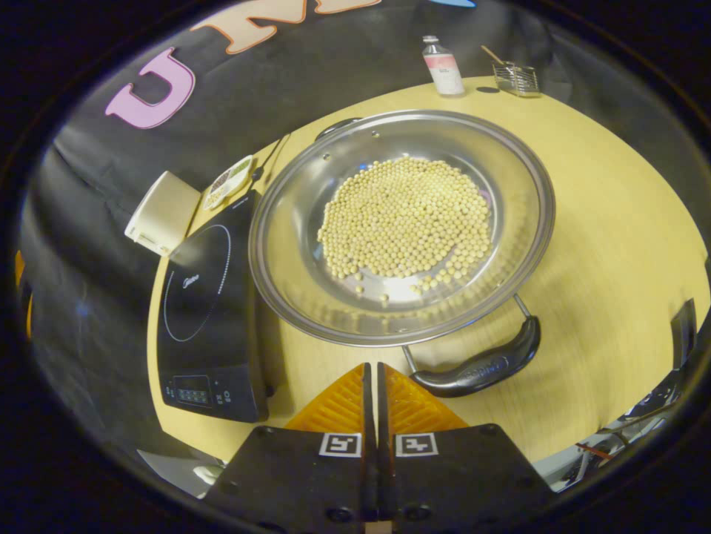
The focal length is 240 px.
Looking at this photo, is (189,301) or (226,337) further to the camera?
(189,301)

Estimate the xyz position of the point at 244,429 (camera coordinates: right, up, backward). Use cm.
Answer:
(-14.5, -22.6, -20.4)

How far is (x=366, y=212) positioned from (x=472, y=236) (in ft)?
0.386

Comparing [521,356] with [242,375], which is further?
[242,375]

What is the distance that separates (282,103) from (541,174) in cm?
59.3

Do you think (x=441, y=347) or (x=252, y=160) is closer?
(x=441, y=347)

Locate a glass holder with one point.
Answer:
(514,78)

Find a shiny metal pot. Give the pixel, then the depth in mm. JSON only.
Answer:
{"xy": [298, 274], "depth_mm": 231}

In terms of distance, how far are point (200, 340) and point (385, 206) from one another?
27.8cm

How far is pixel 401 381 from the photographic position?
0.113m

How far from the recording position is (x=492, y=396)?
0.139m

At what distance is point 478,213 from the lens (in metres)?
0.200

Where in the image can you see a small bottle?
(442, 65)

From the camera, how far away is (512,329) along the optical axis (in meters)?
0.159

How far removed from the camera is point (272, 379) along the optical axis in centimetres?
22.6

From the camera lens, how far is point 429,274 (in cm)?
20.3

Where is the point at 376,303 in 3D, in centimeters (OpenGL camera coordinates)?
(1.9, -3.7, -20.7)

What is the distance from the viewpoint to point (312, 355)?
222 millimetres

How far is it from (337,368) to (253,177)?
418 millimetres

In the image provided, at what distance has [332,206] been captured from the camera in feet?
0.904

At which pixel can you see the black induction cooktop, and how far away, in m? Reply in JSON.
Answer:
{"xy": [205, 297], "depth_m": 0.256}
